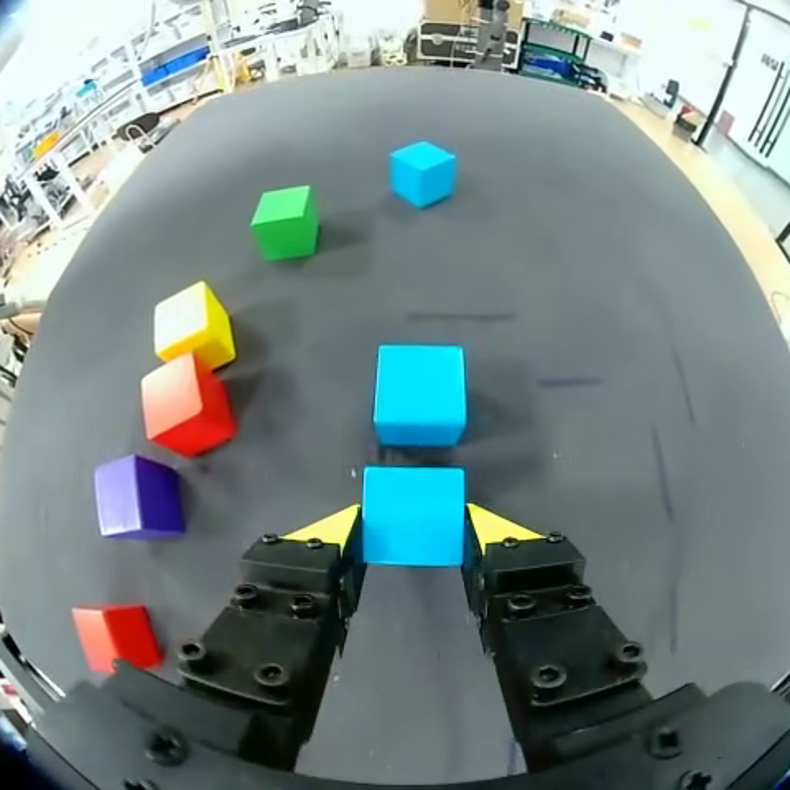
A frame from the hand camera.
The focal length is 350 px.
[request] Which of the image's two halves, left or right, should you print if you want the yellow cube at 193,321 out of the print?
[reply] Right.
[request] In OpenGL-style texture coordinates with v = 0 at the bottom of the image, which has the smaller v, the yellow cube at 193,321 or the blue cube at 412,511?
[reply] The blue cube.
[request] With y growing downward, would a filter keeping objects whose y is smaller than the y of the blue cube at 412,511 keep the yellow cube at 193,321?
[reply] Yes.
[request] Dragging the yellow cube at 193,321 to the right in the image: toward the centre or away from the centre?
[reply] Toward the centre.
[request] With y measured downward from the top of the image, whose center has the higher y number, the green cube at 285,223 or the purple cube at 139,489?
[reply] The purple cube.
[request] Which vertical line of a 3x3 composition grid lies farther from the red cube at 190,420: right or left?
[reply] Right.
